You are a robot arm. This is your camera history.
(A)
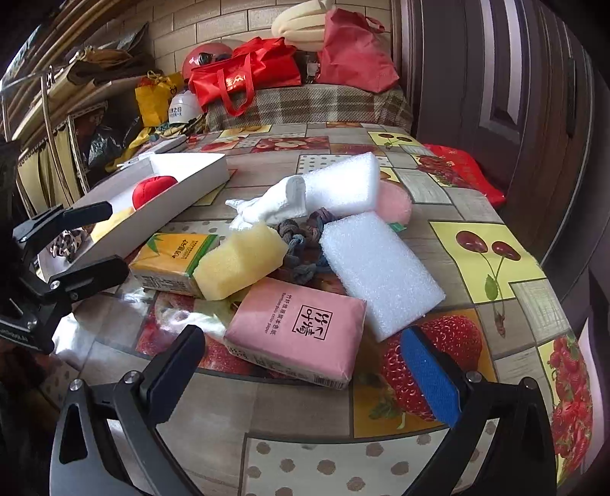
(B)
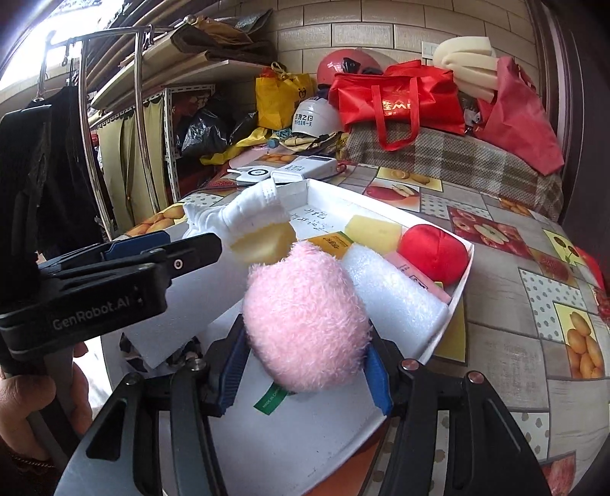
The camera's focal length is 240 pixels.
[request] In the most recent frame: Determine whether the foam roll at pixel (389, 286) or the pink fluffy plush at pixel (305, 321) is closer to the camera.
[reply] pink fluffy plush
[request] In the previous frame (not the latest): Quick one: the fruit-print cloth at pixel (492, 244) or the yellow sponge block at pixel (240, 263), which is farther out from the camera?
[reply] fruit-print cloth
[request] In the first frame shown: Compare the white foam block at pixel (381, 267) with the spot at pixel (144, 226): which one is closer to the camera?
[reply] white foam block at pixel (381, 267)
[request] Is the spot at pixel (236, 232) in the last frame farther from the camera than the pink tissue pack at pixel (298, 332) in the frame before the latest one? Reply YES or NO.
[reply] YES
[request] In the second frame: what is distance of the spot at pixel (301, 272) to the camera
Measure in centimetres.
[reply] 10.3
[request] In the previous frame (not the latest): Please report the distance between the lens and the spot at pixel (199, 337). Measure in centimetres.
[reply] 10.1
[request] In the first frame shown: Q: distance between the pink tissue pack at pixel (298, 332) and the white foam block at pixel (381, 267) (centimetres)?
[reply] 6.6
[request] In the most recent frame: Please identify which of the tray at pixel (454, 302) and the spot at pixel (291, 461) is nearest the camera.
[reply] spot at pixel (291, 461)
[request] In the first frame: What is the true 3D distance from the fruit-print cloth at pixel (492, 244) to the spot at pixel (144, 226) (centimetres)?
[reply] 39.3
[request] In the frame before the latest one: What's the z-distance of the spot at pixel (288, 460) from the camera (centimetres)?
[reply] 8.8
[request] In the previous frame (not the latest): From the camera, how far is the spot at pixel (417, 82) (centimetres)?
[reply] 56.8
